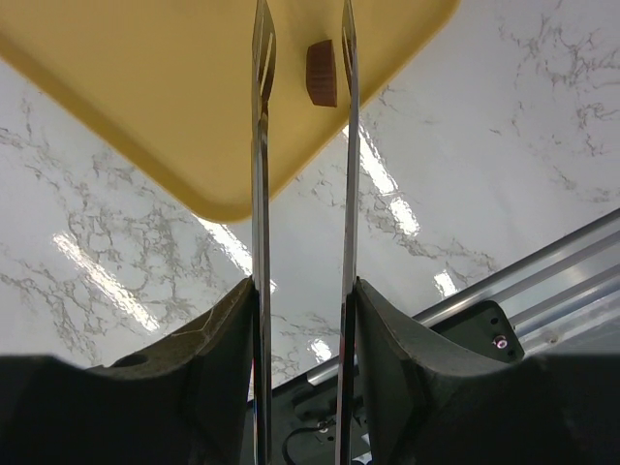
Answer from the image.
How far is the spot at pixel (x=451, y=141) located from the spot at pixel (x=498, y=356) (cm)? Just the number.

19.3

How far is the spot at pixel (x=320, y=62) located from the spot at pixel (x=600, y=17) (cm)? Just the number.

17.3

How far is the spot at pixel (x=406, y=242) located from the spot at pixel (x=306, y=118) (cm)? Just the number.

11.8

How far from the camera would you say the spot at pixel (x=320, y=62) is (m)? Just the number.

0.210

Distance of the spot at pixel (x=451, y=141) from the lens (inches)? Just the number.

10.0

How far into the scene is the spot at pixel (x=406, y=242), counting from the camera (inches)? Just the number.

11.2

